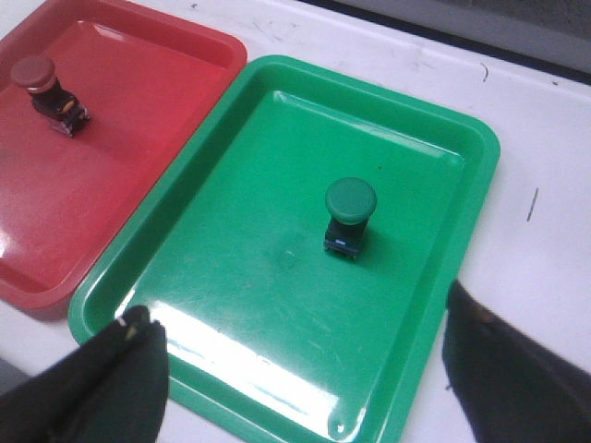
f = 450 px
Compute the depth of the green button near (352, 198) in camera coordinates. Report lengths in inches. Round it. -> 13
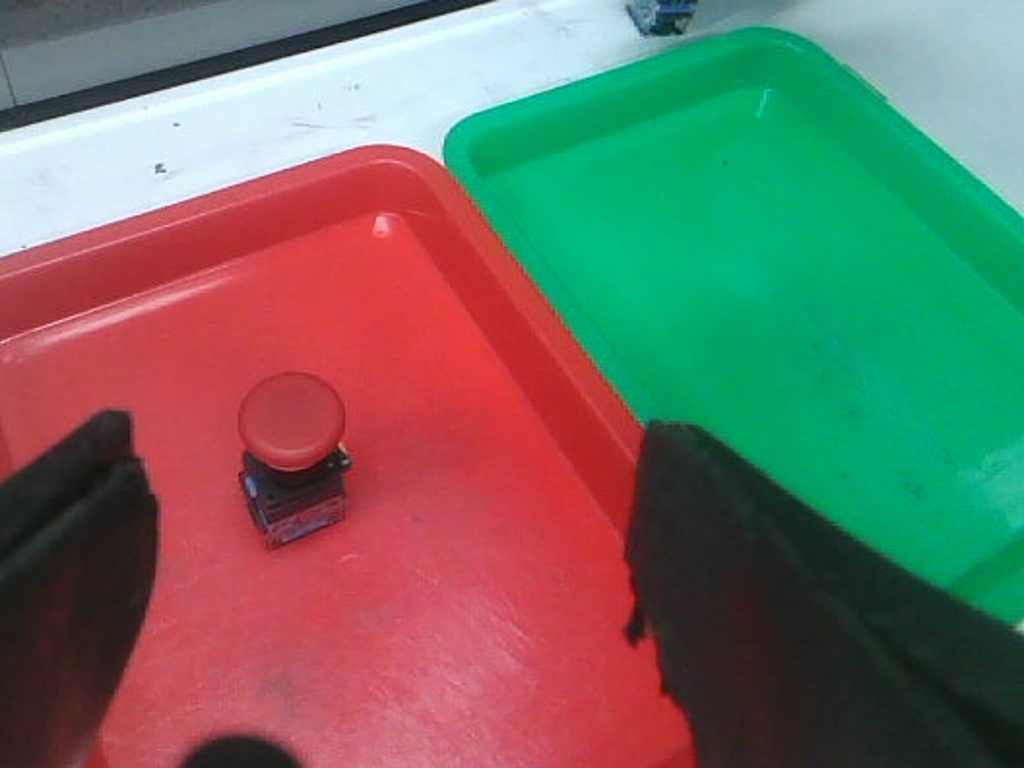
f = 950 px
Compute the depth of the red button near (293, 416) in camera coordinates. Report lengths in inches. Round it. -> 13
